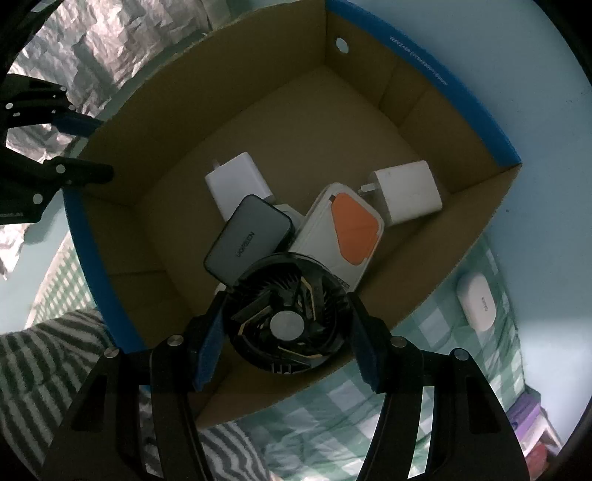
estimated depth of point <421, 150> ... 7.7 inches
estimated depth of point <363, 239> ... 6.8 inches
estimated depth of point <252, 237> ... 6.2 inches
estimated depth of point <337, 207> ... 6.8 inches
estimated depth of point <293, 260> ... 4.1 inches
